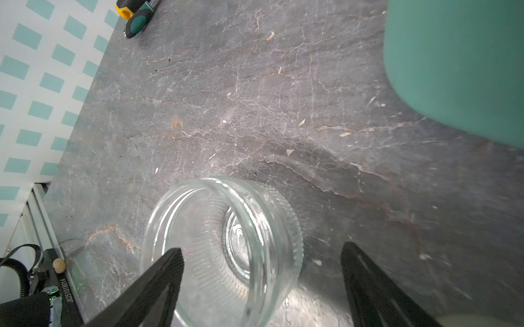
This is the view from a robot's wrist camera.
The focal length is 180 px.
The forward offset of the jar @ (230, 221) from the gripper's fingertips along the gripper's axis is 6cm.
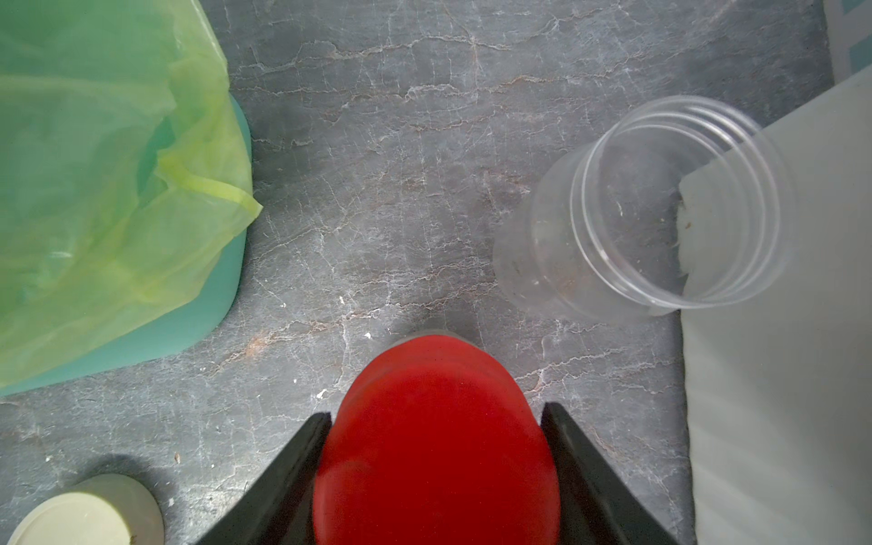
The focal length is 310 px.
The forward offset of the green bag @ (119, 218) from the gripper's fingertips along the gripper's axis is 3cm.
